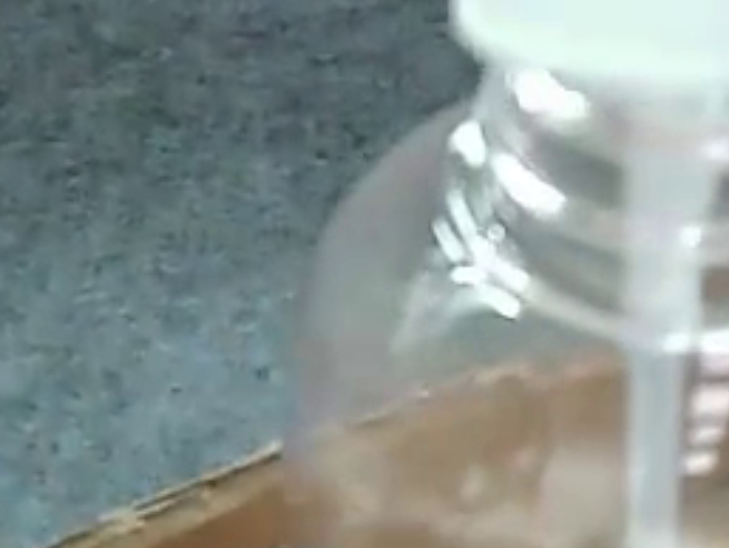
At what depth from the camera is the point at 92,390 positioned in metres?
0.192

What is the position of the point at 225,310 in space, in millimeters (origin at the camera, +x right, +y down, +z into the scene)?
(-22, 6, 205)

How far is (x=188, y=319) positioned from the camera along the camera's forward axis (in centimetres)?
20.3

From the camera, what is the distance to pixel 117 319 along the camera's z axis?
0.203 meters

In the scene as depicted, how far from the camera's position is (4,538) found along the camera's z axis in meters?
0.173

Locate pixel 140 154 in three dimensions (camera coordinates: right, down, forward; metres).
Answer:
(-0.040, -0.021, 0.233)

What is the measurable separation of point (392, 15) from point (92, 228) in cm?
8.4

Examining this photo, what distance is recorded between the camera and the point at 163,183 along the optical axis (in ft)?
0.746

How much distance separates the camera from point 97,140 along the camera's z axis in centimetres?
23.6

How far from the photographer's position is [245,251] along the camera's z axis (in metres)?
0.215

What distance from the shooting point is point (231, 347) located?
0.652ft

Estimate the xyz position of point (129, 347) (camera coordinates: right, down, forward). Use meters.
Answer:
(-0.036, 0.011, 0.199)

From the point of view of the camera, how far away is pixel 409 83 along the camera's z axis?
24.9cm

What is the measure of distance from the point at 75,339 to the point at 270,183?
0.047 meters
